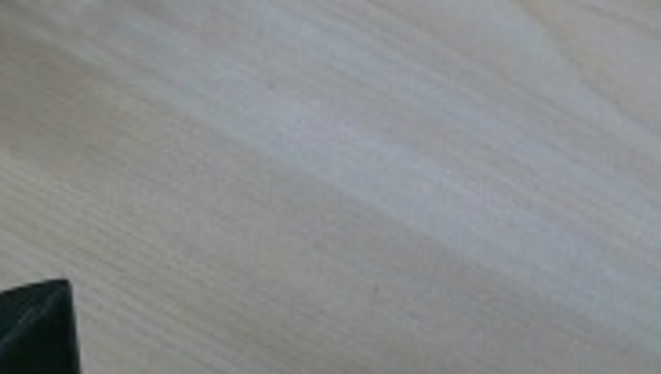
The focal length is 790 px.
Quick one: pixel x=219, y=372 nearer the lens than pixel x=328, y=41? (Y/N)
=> Y
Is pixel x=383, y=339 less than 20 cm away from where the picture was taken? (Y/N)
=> Y
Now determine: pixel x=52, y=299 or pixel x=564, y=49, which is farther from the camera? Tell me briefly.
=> My answer is pixel x=564, y=49.
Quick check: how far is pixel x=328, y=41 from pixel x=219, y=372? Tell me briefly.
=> 8.5 cm
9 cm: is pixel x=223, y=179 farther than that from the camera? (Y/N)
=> Y
